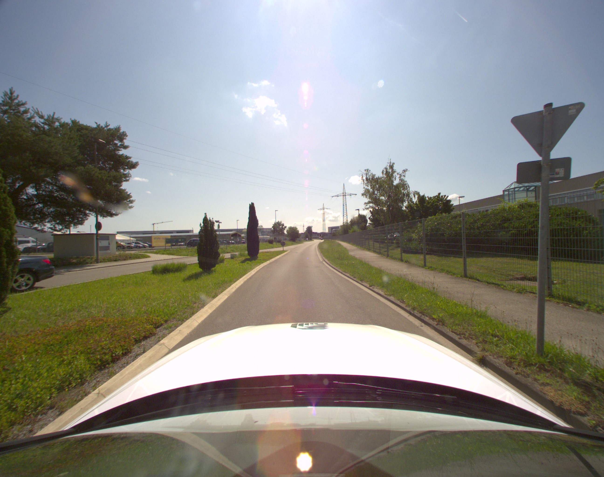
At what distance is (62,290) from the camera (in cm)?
694

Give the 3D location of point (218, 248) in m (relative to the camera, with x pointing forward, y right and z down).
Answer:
(10.64, -4.13, 0.52)

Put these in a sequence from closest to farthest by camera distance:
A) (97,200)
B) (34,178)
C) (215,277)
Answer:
(215,277), (34,178), (97,200)

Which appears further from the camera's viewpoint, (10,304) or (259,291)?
(259,291)

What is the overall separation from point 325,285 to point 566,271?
716cm

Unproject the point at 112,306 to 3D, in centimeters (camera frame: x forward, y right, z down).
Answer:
(457, -392, 138)

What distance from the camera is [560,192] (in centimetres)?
3970

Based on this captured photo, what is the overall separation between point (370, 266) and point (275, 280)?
4.30m

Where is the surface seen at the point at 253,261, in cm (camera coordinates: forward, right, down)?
(1472, -344, 158)

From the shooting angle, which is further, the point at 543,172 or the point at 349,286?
the point at 349,286

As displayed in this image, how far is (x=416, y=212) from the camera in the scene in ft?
129

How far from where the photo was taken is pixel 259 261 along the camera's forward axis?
1528 centimetres

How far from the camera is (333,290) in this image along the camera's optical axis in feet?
22.1

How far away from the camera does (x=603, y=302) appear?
13.4 ft

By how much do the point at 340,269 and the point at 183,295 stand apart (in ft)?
21.7

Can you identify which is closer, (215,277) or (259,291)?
(259,291)

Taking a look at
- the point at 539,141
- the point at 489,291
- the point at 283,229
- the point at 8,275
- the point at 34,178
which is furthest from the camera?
the point at 283,229

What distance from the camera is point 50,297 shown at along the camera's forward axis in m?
6.02

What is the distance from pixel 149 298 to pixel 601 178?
71.3 feet

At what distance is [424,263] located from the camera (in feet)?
32.1

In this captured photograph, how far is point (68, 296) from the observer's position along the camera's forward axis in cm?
606

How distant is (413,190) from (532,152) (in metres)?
22.4

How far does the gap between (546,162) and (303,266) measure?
1112 cm
